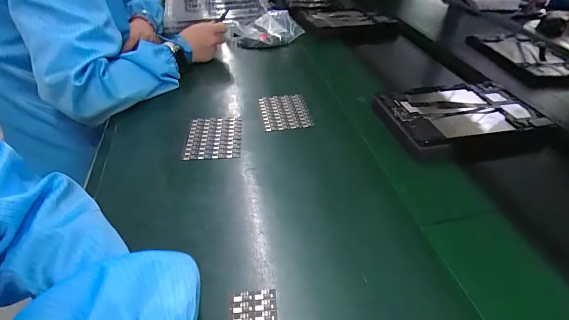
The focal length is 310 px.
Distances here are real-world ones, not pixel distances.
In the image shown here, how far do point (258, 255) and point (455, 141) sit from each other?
1.090 ft

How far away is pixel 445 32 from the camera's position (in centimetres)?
117.8

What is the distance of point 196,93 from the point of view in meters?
0.59

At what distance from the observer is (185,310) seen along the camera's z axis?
25.1 centimetres

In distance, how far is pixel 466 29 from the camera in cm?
114.9

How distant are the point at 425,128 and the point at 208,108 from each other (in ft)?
1.22

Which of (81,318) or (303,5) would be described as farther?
(303,5)

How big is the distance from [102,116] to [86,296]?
355 mm

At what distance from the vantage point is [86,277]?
23.9 centimetres

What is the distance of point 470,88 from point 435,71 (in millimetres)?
623

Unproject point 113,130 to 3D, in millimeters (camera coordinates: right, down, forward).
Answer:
(-277, -48, 509)

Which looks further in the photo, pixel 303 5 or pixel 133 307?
pixel 303 5

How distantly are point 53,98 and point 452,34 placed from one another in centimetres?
127.4

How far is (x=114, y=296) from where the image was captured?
0.22 metres

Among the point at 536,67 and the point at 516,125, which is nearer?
the point at 516,125

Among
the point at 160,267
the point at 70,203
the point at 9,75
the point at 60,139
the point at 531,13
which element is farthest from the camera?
the point at 531,13

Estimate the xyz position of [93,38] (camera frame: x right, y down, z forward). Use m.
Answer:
(-0.300, -0.191, 0.490)

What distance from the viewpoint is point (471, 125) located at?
485 millimetres

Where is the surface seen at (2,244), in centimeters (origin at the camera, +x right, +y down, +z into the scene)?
(-22.6, 6.7, 25.4)

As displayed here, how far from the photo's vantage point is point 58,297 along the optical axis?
0.24m

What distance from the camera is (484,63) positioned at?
0.84m

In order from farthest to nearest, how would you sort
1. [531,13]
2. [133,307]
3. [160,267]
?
[531,13]
[160,267]
[133,307]

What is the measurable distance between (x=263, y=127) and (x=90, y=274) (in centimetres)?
32.1
